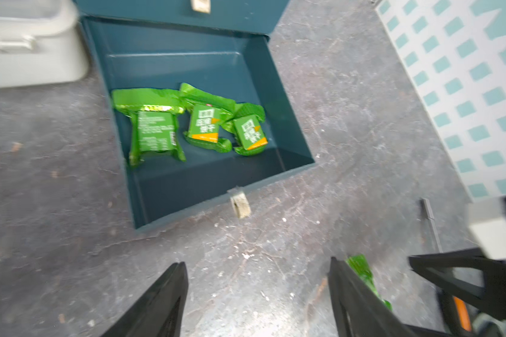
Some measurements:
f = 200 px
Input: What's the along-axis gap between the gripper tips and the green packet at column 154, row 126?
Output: I'd say 5.8 in.
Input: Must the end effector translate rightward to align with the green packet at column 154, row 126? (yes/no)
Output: No
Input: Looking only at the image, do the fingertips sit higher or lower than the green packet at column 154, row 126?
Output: In the image, the fingertips appear lower than the green packet at column 154, row 126.
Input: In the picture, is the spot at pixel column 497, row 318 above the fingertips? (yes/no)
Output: No.
